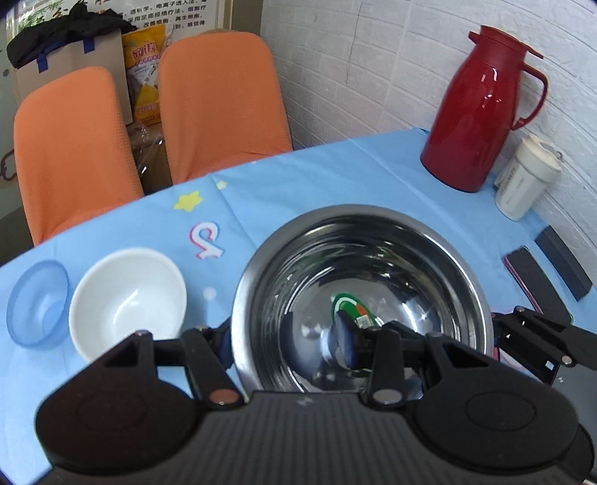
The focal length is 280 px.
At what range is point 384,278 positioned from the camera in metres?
0.164

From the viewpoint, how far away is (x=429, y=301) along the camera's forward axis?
0.157 metres

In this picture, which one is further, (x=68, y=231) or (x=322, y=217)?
(x=68, y=231)

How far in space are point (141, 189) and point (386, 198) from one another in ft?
1.980

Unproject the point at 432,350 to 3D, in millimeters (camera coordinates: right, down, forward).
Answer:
(42, 34, 83)

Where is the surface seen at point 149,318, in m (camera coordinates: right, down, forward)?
(-0.148, 0.065, 0.225)

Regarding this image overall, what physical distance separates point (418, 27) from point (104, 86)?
73.3 centimetres

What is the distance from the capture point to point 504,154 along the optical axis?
1.376ft

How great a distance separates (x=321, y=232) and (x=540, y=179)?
41.3 centimetres

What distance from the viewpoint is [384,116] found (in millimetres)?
640

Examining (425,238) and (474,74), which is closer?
(425,238)

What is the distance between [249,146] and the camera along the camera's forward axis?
0.787 metres

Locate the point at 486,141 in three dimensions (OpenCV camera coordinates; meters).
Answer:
(0.288, -0.174, 0.358)

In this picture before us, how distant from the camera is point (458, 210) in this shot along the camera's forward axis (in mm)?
388

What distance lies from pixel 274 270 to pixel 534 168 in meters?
0.435

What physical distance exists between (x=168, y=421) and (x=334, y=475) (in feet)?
0.122

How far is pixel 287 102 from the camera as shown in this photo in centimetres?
97.7

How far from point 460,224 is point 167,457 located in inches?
16.64

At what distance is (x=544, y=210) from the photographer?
1.249 ft

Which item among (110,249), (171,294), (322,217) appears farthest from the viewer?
(110,249)

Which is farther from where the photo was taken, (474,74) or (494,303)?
(474,74)

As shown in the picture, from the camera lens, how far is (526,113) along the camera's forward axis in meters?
0.338

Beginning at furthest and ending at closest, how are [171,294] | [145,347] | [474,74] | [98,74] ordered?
[98,74], [474,74], [171,294], [145,347]
